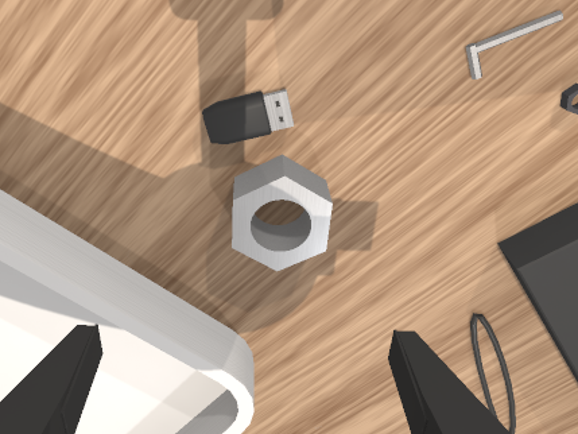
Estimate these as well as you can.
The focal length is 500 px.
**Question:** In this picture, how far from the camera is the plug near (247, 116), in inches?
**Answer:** 7.3 inches

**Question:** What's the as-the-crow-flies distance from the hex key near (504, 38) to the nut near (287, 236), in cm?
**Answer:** 10.9 centimetres

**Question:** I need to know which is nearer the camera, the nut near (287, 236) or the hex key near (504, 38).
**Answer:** the hex key

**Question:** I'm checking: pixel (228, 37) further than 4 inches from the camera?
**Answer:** yes

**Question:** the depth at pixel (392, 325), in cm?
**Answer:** 25.7 centimetres

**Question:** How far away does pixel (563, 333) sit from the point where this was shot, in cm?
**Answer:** 23.7 centimetres

